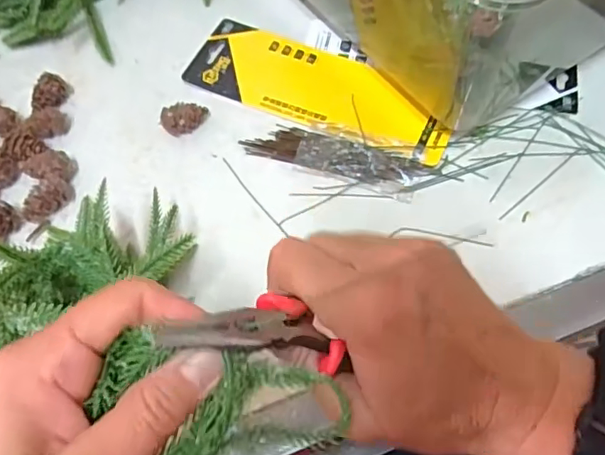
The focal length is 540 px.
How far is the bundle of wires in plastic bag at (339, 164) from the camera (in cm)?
39.9
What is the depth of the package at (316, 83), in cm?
43.6
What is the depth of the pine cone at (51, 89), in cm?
44.1
